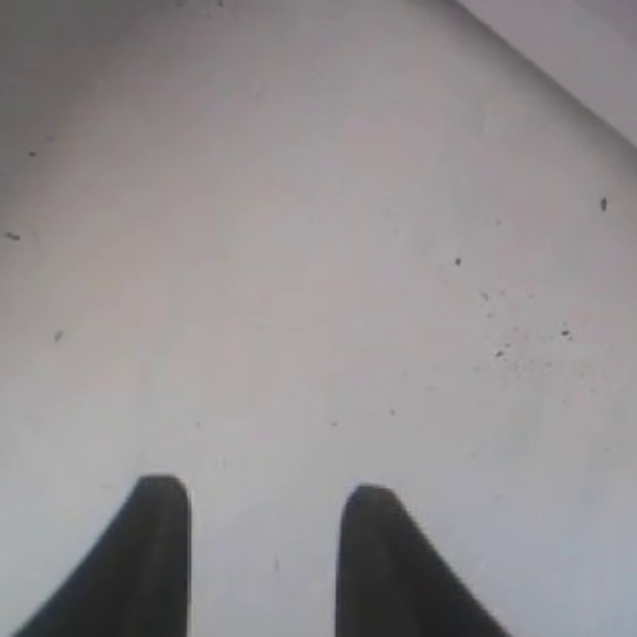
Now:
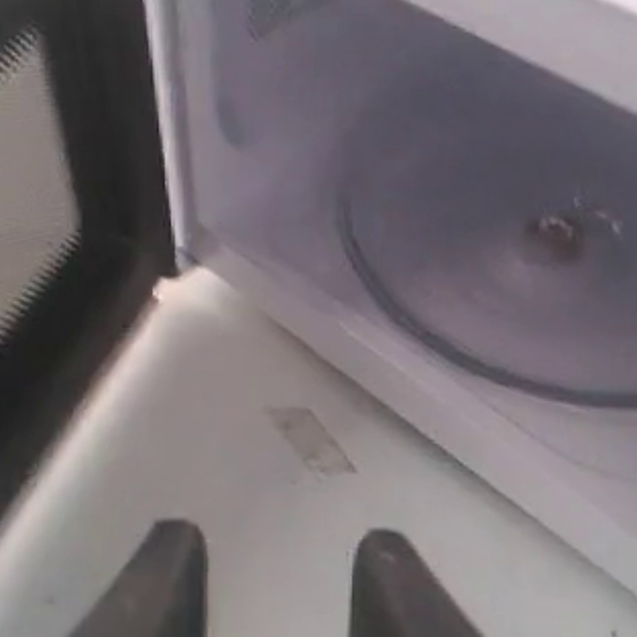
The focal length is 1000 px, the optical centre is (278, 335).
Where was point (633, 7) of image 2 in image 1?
out of view
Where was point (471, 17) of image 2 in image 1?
out of view
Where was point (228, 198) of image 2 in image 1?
out of view
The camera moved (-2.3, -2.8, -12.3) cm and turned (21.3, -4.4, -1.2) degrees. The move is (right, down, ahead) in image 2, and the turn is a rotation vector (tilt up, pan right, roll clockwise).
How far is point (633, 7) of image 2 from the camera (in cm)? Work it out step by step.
Same point in image 1: out of view, so can't triangulate
Depth by eye ≈ 27.0 cm
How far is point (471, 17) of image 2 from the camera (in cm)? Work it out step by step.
Same point in image 1: out of view, so can't triangulate
Depth by eye ≈ 28.1 cm
